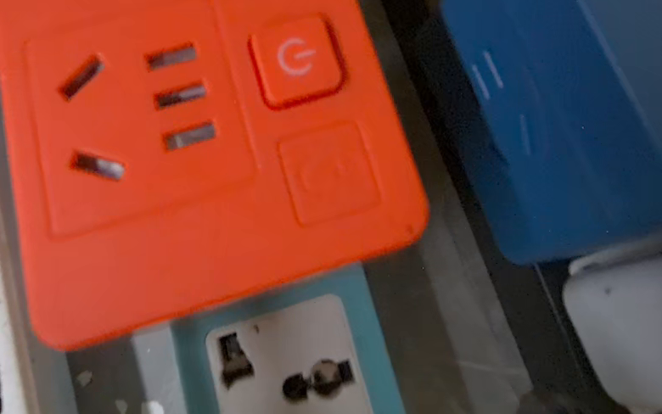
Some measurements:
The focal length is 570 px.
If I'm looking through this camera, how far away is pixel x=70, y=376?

Somewhere near 6.4 inches.

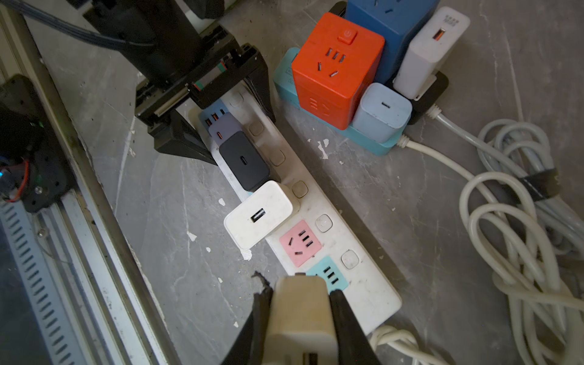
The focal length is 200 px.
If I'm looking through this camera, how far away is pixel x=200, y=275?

Somewhere near 9.9 inches.

